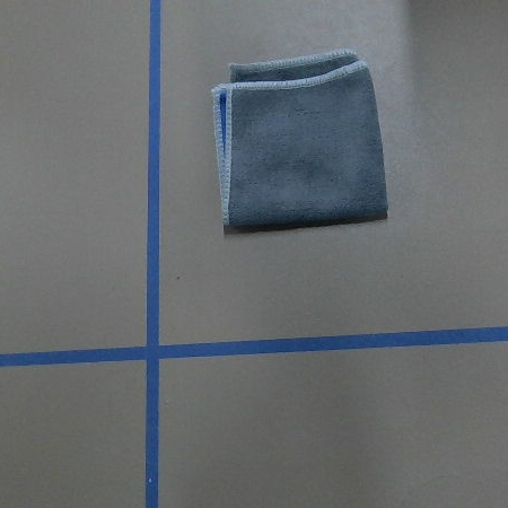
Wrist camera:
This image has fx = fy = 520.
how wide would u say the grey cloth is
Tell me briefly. About 0.127 m, judging by the image.
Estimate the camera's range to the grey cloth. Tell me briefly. 0.404 m.
